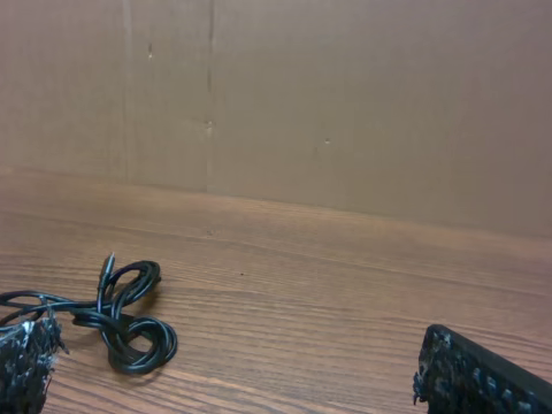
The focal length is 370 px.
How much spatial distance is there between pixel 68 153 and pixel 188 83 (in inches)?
10.57

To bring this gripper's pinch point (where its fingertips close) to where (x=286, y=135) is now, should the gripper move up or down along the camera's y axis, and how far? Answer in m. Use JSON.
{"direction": "up", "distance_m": 0.149}

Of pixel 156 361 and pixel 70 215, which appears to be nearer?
pixel 156 361

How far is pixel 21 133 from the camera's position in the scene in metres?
0.645

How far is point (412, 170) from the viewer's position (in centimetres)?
60.2

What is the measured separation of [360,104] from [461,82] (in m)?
0.139

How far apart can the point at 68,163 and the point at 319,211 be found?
0.464 m

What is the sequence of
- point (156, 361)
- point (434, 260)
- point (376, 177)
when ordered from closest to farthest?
point (156, 361), point (434, 260), point (376, 177)

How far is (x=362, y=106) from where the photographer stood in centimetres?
57.2

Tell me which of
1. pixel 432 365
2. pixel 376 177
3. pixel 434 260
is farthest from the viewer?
pixel 376 177

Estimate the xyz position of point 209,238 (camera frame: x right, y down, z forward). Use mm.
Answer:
(-92, 43, 509)

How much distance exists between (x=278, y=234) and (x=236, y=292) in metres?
0.150

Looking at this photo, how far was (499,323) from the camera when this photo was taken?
412mm

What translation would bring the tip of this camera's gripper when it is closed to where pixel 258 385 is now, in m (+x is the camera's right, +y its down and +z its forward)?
(-0.006, 0.111, 0.209)

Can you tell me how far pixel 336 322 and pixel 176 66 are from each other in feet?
1.464

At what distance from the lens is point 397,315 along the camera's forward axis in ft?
1.324

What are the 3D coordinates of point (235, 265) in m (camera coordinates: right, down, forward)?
(-0.051, 0.071, 0.457)

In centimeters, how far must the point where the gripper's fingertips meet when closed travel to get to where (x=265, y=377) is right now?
24.2

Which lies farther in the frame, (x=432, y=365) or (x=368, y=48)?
(x=368, y=48)

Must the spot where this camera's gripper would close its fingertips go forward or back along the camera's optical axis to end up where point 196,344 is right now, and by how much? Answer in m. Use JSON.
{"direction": "forward", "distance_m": 0.240}

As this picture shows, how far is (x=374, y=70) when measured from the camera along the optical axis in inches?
21.76

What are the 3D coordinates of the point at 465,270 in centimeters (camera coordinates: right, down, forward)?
(24.1, 8.2, 50.1)

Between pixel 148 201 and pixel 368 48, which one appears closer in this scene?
pixel 368 48

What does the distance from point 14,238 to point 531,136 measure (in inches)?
28.68

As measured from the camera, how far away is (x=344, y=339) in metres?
0.362

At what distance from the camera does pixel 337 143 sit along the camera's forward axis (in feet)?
1.957

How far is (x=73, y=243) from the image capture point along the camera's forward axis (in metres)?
0.460
